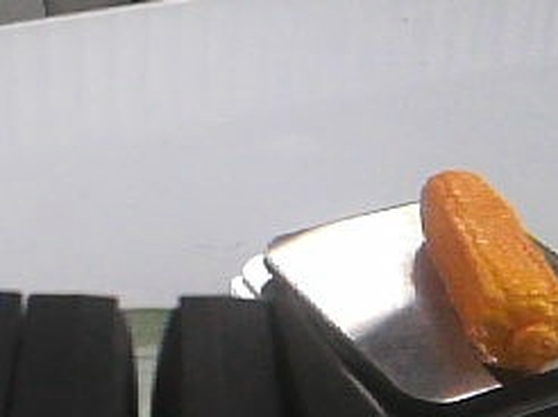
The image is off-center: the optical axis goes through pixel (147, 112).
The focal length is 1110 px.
Operator: Along the camera axes (x right, y up, z backward), how far is the corn from the camera in each direction? Give signed values in inches.
Robot: 5.8, -2.8, -18.4
